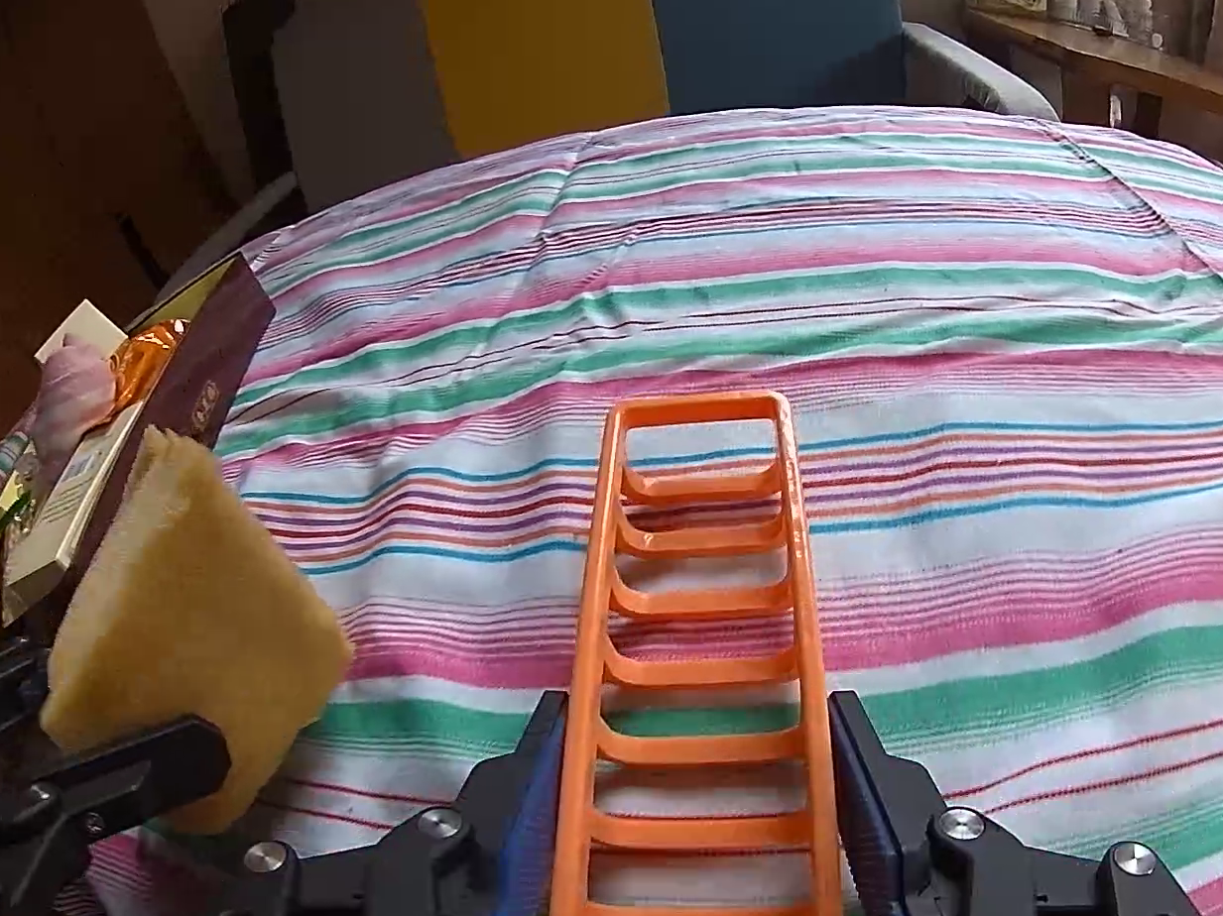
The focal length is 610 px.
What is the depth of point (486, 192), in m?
0.35
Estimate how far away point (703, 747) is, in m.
0.12
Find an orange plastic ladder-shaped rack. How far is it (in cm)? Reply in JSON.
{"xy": [585, 827], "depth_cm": 9.8}
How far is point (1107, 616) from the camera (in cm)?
12.7
